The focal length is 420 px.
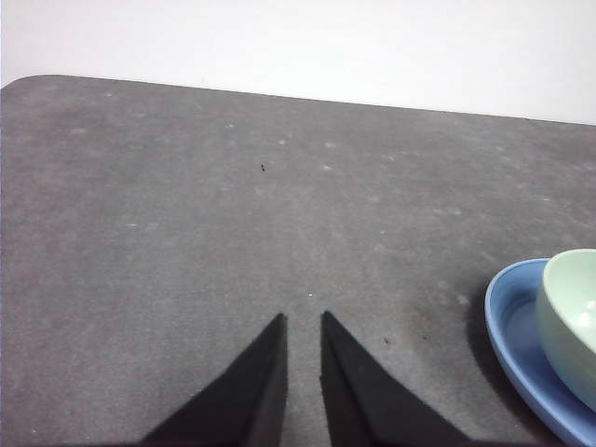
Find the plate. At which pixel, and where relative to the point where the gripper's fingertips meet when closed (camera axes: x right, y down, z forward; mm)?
(512, 318), offset (152, 40, 190)

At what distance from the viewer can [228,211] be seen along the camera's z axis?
38.9 centimetres

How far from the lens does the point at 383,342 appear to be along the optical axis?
280mm

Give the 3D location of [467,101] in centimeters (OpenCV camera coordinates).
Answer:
(28.8, -21.9, 75.6)

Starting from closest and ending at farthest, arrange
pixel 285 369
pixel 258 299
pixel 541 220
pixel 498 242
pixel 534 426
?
pixel 285 369 < pixel 534 426 < pixel 258 299 < pixel 498 242 < pixel 541 220

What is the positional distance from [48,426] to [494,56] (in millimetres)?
777

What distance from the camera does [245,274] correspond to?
1.047 ft

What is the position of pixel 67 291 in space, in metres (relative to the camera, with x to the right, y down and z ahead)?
(-0.157, 0.045, 0.281)

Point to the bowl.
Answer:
[573,318]

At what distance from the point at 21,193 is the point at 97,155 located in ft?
0.30

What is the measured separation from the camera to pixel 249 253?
1.118 feet

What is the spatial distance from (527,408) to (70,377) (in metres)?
0.26

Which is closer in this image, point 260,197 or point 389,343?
point 389,343

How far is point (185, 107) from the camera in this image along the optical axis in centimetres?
60.3

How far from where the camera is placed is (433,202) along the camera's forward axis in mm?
460

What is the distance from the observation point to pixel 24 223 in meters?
0.34

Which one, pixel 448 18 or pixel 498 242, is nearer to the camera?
pixel 498 242

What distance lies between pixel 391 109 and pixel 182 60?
1.152ft

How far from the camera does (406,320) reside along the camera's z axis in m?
0.30
